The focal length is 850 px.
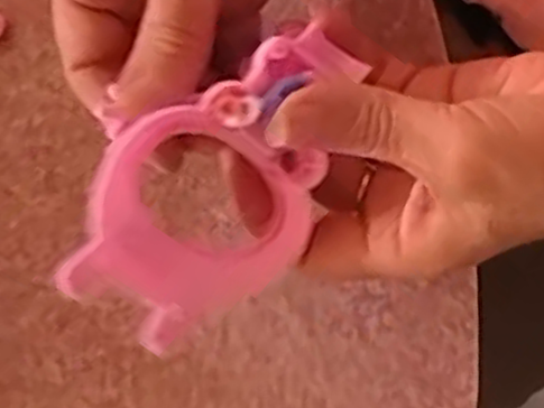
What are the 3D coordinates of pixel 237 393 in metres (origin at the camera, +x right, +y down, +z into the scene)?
(-0.009, 0.068, 0.332)

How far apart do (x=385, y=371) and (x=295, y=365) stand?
3.3 centimetres

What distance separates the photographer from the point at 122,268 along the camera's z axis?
26.2 cm

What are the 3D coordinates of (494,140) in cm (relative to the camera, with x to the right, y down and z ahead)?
(6.2, -1.7, 23.4)

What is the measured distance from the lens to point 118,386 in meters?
0.343

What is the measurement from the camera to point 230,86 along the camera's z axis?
0.868 feet

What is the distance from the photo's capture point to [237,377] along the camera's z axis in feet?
1.091

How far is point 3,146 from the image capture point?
1.239 ft

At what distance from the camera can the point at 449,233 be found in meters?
0.260

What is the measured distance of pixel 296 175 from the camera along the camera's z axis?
28.1cm

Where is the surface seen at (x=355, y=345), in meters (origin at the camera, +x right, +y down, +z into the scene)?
(0.032, 0.051, 0.322)

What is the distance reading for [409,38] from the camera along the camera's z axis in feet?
1.108

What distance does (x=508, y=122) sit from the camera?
236 mm
